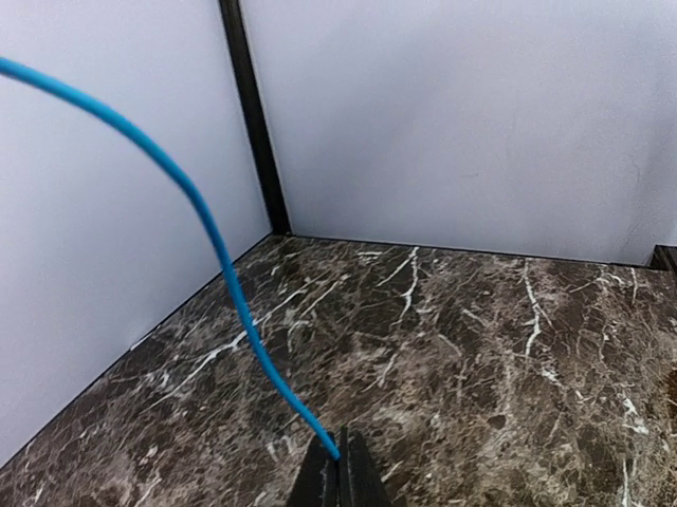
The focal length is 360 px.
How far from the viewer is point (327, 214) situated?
2.356ft

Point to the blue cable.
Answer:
[217,248]

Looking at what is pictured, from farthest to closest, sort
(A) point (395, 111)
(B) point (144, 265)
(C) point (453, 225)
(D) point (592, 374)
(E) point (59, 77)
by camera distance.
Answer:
(C) point (453, 225) → (A) point (395, 111) → (B) point (144, 265) → (E) point (59, 77) → (D) point (592, 374)

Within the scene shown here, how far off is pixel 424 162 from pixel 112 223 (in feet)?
1.605

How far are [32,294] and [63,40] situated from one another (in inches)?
13.17

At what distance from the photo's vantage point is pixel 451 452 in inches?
10.18

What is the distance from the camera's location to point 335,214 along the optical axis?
2.327 feet

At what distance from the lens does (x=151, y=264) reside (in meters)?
0.517

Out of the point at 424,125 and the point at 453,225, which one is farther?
the point at 453,225

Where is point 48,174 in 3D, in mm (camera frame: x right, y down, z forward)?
(-357, -101, 356)

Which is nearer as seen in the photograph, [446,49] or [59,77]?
[59,77]

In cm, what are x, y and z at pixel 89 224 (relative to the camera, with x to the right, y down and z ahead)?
(-32.7, -4.1, 41.8)

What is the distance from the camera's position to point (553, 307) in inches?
14.84

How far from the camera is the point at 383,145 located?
588 millimetres

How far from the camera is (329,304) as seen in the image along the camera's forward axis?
475 millimetres

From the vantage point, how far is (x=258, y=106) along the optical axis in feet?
2.141

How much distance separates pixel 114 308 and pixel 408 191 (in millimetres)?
509

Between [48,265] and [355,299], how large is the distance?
411mm
